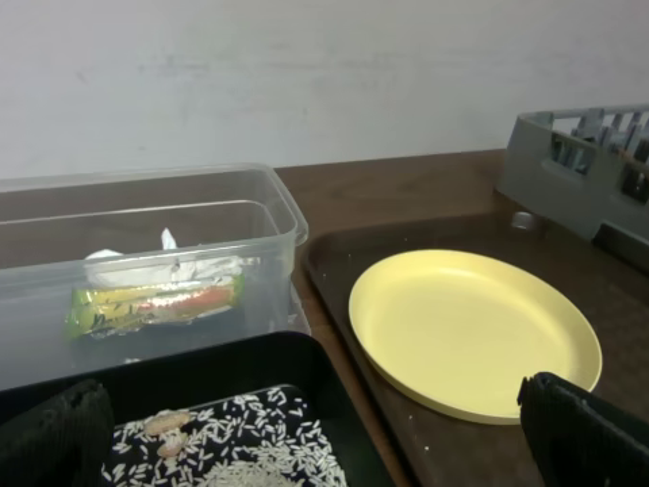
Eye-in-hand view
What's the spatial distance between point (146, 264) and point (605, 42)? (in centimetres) Around 79.8 centimetres
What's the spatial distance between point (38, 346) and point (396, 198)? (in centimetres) Around 42.4 centimetres
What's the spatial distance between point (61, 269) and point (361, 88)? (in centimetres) Around 48.0 centimetres
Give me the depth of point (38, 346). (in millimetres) Around 251 millimetres
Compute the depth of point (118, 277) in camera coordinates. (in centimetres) Around 24.5 centimetres
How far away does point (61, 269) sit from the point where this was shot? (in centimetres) Around 23.1 centimetres
